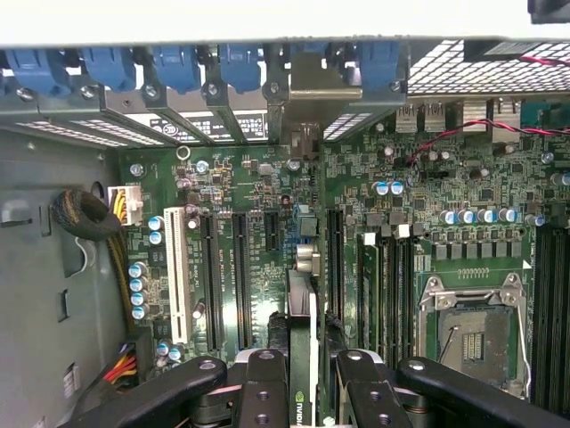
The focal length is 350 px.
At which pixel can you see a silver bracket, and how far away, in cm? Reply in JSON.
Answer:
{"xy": [311, 88], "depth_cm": 11.4}

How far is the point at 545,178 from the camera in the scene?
0.23 m

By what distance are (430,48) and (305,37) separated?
0.230 ft

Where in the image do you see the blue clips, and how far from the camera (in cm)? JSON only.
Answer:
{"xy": [175, 65], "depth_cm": 10.2}

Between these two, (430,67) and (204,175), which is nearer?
(430,67)

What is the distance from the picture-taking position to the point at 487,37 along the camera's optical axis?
0.08m

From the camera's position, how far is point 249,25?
75mm

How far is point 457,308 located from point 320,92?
19.3 cm

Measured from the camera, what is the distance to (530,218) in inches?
9.18

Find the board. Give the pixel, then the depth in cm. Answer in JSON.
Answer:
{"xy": [241, 179], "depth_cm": 22.6}

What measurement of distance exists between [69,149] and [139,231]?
0.07 metres

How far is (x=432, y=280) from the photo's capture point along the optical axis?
0.24 meters

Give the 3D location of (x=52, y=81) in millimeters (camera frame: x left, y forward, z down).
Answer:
(69, 103, -41)

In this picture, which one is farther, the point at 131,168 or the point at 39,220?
the point at 131,168

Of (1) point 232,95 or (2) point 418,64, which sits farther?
(2) point 418,64

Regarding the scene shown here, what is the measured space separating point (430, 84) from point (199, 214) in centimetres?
15.0

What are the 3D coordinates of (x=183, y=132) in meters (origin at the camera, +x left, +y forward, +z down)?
(0.050, 0.176, -0.043)

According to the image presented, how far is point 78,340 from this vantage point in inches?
7.17

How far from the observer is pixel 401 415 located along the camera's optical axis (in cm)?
7.5

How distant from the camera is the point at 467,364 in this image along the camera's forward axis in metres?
0.24
